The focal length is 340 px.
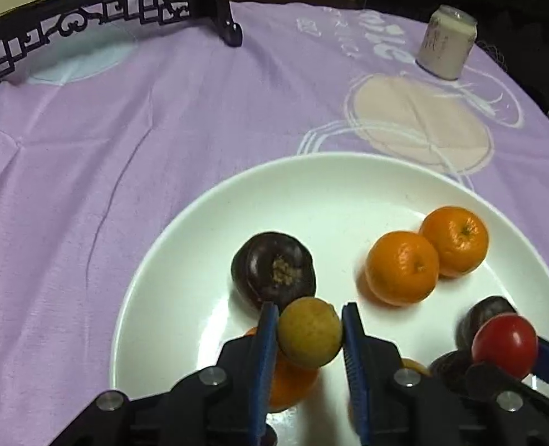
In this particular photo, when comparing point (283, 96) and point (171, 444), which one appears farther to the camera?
point (283, 96)

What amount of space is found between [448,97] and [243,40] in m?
0.26

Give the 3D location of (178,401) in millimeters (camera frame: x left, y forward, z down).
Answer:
(24, 71, 42)

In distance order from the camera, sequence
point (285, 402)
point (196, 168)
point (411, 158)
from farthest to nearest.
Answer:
point (411, 158)
point (196, 168)
point (285, 402)

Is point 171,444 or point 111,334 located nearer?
point 171,444

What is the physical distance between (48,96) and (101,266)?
0.24m

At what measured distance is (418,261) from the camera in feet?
0.53

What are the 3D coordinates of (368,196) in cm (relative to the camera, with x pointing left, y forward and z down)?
(-6.0, 21.5, -1.7)

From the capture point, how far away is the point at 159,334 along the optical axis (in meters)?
0.15

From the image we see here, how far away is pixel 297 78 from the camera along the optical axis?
1.086ft

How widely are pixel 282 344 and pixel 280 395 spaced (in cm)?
3.3

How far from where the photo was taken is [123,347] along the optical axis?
13.2 centimetres

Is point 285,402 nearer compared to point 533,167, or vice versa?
point 285,402

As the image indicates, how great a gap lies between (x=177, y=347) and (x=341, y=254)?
0.11 m

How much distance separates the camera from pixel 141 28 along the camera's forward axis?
0.36m

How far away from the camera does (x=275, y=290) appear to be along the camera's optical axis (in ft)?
0.51

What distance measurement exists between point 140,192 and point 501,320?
0.22 metres

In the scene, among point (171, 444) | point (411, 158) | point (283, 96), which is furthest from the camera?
point (283, 96)

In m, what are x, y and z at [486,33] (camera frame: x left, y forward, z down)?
(-0.796, 0.984, -0.744)

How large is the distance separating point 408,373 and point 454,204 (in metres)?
0.17

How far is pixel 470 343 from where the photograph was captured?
0.514 feet

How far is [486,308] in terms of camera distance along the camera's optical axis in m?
0.16

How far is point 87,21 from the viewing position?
0.31 m
